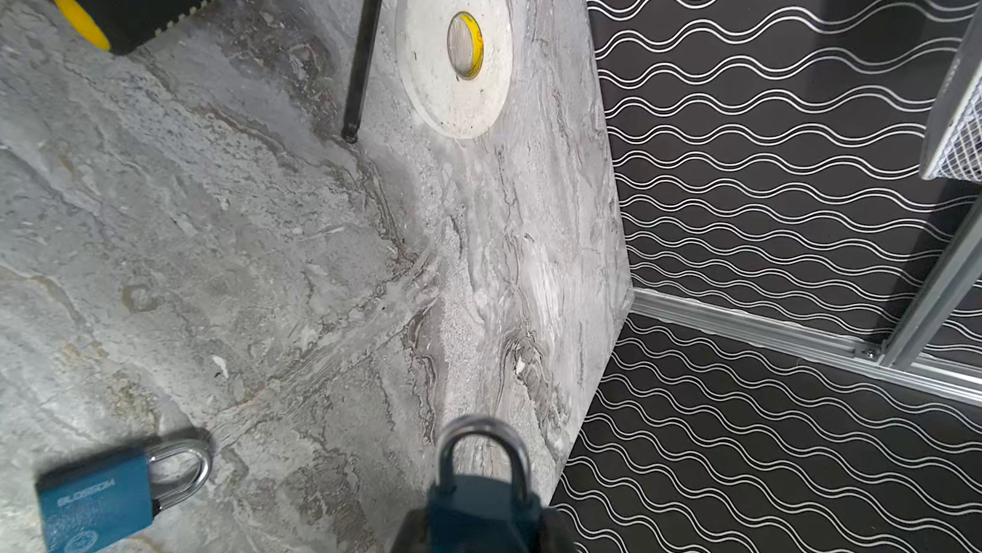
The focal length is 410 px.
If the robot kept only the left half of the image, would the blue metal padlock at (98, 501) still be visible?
yes
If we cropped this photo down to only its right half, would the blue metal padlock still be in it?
no
